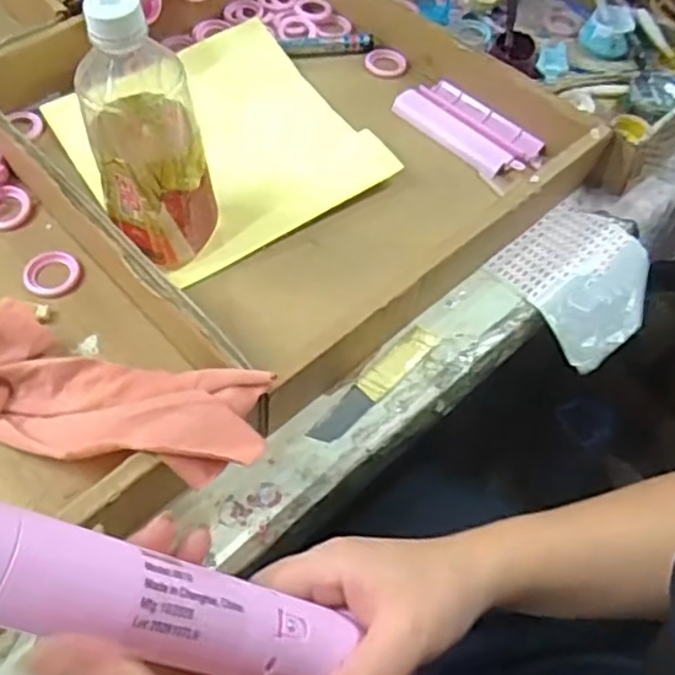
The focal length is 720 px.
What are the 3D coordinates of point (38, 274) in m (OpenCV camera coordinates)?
(-0.210, -0.044, 0.493)

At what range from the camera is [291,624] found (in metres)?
0.300

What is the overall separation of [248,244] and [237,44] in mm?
214

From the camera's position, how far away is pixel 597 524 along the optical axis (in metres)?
0.383

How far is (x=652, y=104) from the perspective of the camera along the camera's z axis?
2.046ft

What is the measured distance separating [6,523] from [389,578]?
171mm

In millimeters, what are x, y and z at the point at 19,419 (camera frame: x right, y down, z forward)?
(-193, 49, 429)

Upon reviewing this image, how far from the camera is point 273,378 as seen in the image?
15.23 inches

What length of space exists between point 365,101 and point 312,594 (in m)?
0.435

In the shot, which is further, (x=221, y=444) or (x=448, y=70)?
(x=448, y=70)

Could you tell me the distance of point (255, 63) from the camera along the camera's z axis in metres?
0.611

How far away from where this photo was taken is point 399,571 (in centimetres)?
33.6

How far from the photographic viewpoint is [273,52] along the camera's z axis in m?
0.620

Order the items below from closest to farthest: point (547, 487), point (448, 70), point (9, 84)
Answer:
point (9, 84) < point (448, 70) < point (547, 487)

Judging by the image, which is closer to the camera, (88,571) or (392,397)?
(88,571)

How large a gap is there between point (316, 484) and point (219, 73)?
365 millimetres

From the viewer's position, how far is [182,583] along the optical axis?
0.884 ft

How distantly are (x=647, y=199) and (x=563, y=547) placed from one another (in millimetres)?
330

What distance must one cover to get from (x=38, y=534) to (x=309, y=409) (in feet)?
0.772

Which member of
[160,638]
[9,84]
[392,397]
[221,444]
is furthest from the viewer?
[9,84]

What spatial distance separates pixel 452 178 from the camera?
570 millimetres

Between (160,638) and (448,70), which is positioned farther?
(448,70)

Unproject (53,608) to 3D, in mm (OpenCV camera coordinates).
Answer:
(-94, 89, 238)
